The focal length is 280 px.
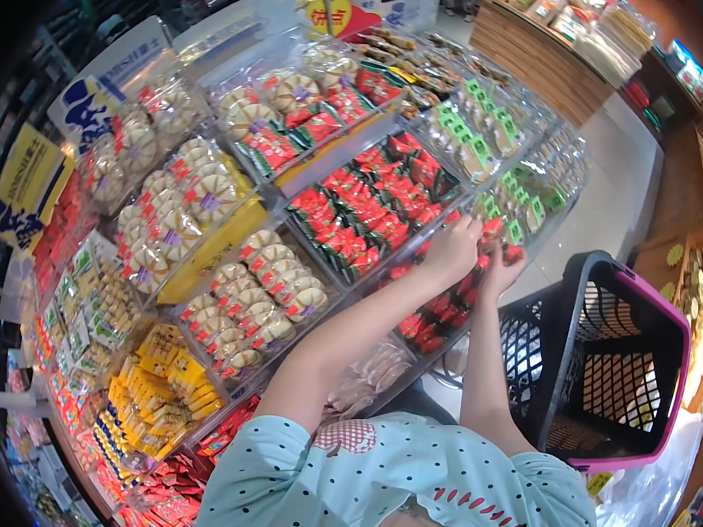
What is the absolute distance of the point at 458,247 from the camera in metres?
0.351

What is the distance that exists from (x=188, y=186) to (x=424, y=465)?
1.639ft

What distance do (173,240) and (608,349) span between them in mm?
1207

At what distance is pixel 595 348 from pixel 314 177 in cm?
100.9

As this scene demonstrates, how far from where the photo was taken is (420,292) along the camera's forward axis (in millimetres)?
363

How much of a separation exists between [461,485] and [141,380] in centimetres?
53.3

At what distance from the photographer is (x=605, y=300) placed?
40.0 centimetres

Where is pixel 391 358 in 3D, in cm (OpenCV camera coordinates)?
(7.7, 18.9, 52.0)

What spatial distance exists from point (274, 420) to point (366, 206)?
1.213ft

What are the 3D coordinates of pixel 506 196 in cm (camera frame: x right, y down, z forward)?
(39.7, -17.9, 61.9)

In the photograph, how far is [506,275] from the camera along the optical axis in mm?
426

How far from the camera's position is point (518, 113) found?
1.607ft

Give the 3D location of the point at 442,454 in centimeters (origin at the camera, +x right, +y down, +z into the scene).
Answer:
(8.6, 19.2, 21.6)

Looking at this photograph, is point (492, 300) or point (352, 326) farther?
point (492, 300)

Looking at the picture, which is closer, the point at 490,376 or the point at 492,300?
the point at 490,376

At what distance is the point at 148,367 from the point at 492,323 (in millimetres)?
635

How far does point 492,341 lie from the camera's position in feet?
1.271

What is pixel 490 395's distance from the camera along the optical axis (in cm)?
33.2

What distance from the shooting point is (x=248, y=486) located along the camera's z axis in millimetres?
155

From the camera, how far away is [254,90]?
411 mm
